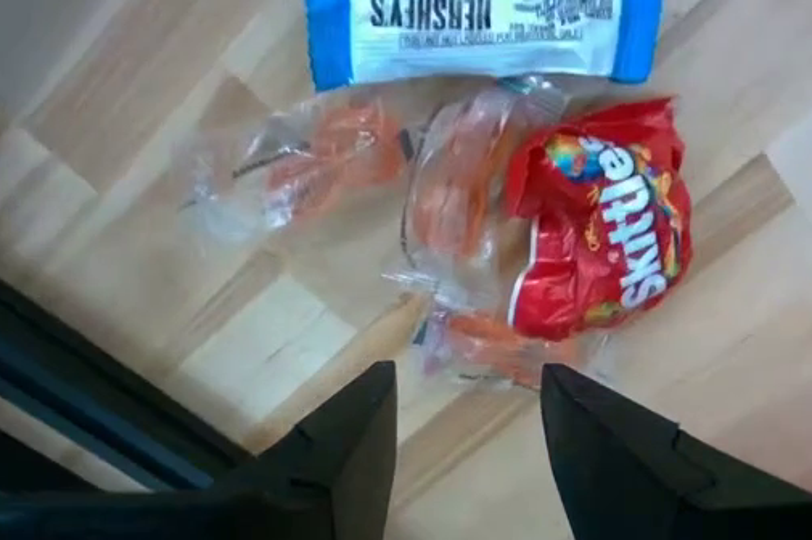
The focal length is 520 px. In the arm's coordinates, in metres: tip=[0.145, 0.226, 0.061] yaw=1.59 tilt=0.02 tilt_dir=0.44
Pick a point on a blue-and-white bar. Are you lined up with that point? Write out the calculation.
Blue-and-white bar: at (486, 32)
Going straight down, the gripper lands at: (456, 293)
Offset right in the picture ≈ 0.006 m
Offset up in the picture ≈ 0.072 m
Picture right, in the arm's axes = (cos(yaw), sin(yaw)) = (cos(1.59), sin(1.59)) = (-0.019, 1.000)
Picture up, in the arm's axes = (-sin(yaw), cos(yaw)) = (-1.000, -0.019)
Move = offset right · picture right + offset up · picture up = 0.006 · (-0.019, 1.000) + 0.072 · (-1.000, -0.019) = (-0.072, 0.005) m
Goal = tip + move = (0.145, 0.226) + (-0.072, 0.005) = (0.073, 0.231) m
Distance to move = √((-0.072)² + 0.005²) = 0.072 m
Lined up (within 0.02 m)? 0.072 ≥ 0.02, so no
